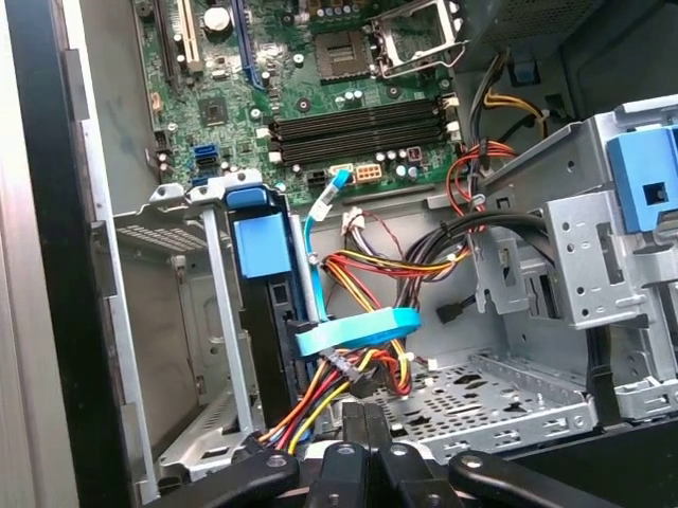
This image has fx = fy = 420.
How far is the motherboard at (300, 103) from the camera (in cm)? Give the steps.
Physical size ≈ 24.0 cm
Endpoints: (149, 103), (456, 103)
Apparent size = 456 - 149 = 307 px
Depth = focal length × physical size / apparent size = 420 × 24.0 / 307 = 32.8 cm
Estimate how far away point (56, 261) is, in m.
0.165
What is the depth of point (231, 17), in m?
0.339
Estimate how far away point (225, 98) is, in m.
0.332
